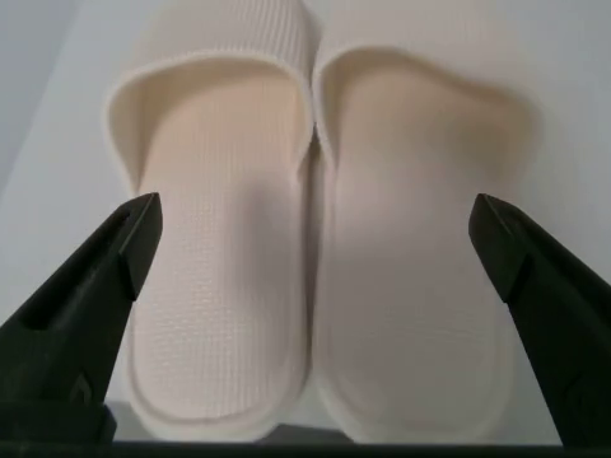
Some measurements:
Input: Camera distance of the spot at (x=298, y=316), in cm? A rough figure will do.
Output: Roughly 19 centimetres
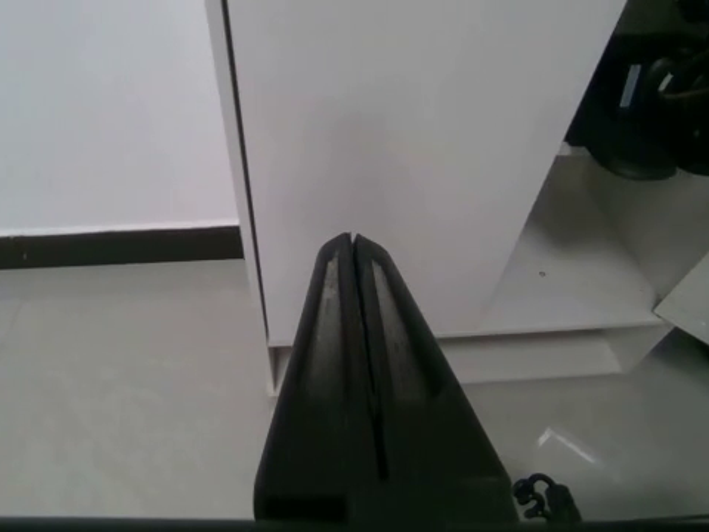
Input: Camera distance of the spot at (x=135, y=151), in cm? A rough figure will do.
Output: Roughly 60 centimetres
